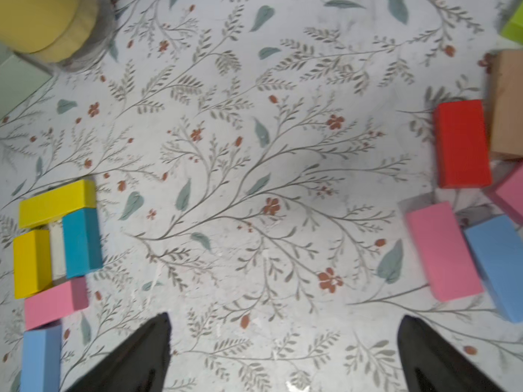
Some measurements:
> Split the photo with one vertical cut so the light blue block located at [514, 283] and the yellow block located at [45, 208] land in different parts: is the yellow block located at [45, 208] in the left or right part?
left
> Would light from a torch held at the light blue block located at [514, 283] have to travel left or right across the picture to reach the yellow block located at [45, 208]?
left
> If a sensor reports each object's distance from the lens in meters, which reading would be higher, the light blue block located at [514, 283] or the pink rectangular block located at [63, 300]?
the pink rectangular block
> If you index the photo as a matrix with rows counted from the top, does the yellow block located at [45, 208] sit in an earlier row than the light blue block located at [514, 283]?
yes
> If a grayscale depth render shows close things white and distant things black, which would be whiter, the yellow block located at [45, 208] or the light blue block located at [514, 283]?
the light blue block
